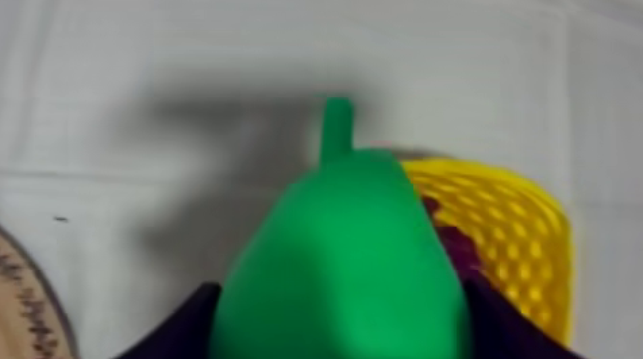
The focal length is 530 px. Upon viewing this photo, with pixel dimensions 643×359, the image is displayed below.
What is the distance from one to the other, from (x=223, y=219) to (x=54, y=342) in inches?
6.20

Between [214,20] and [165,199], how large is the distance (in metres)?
0.14

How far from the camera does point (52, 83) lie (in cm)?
36.3

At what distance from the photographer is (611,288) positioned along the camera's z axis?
40.6cm

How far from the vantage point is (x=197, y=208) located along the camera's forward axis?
0.37 m

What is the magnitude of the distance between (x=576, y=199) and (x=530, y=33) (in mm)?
150

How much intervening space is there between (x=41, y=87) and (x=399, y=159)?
0.931 feet

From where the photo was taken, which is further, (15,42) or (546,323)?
(15,42)

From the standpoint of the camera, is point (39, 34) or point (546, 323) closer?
point (546, 323)

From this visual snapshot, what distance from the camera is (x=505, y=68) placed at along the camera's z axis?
0.41 metres

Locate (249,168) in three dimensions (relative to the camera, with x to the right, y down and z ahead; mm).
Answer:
(-52, -8, 377)

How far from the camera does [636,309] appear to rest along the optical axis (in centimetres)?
40.8

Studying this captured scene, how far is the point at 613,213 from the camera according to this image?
1.357 feet

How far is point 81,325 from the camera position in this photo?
1.143 feet

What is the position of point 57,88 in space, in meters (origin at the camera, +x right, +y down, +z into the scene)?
(-0.204, -0.069, 0.363)

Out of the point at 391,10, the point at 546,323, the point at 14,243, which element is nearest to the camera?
the point at 546,323

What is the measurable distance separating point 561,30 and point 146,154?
1.200 feet

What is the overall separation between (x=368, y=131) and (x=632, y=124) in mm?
257

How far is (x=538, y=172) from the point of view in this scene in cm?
40.7

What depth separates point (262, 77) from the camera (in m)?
0.39

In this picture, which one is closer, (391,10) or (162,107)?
(162,107)

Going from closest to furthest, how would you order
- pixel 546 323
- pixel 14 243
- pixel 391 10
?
pixel 546 323, pixel 14 243, pixel 391 10

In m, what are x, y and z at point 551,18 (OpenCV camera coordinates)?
(0.205, -0.147, 0.425)
